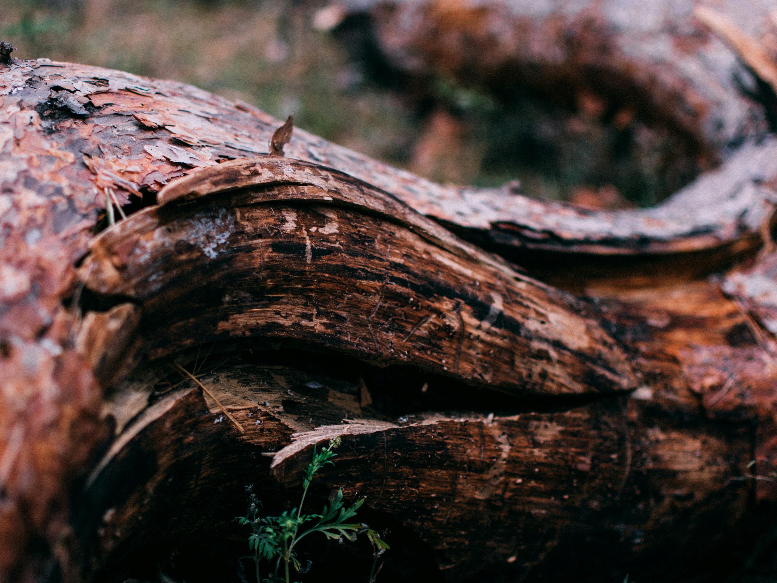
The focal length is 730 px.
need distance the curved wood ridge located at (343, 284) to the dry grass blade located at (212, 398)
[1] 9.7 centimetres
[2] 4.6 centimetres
[1]
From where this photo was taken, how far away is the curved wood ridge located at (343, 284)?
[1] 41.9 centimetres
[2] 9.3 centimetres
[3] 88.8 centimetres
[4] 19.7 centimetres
[1]
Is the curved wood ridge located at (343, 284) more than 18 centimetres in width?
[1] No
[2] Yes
[1]
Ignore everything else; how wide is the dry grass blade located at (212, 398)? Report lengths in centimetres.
0.2 centimetres
